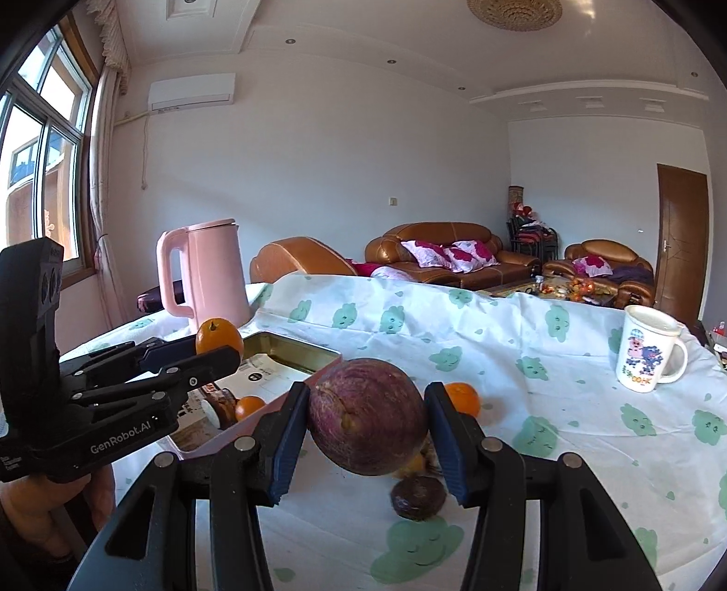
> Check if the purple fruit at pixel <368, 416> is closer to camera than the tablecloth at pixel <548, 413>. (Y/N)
Y.
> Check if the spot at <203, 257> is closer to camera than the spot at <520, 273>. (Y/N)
Y.
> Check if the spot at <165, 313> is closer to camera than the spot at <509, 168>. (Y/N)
Y.
